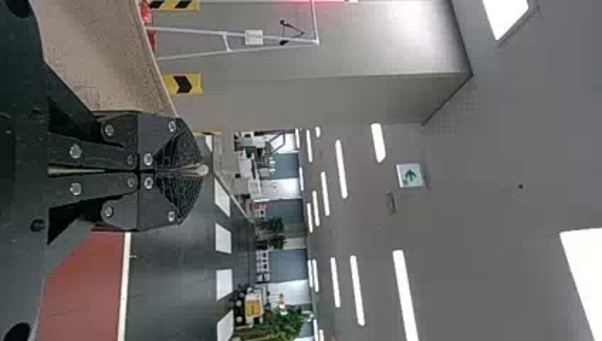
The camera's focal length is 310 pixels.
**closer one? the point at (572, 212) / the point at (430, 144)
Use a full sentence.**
In the depth comparison of the point at (572, 212) and the point at (430, 144), the closer one is the point at (572, 212).

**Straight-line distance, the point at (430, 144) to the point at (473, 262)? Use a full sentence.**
The point at (473, 262) lies at a distance from the point at (430, 144) of about 1.07 metres.

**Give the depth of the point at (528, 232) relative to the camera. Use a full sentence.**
From where the picture was taken, the point at (528, 232) is about 1.78 metres away.

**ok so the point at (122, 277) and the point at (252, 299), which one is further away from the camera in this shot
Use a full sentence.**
Looking at the point at (122, 277) and the point at (252, 299), the one further back is the point at (252, 299).

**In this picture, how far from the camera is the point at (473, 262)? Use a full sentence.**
The point at (473, 262) has a depth from the camera of 2.31 metres.

